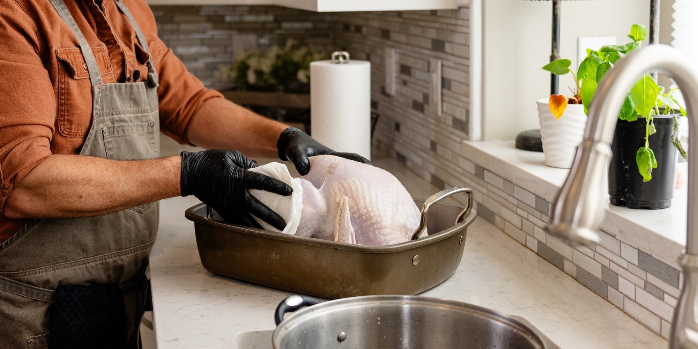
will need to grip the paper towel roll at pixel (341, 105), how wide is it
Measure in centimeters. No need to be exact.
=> 13 centimeters
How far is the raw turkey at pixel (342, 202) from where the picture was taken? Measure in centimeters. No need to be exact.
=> 151 centimeters
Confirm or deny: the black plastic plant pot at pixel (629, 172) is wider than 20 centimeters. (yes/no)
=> no
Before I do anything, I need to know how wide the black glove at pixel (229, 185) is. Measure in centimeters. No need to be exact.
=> 10 centimeters
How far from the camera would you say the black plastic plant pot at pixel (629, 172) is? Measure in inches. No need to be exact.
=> 56 inches
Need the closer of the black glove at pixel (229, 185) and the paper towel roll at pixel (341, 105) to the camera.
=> the black glove
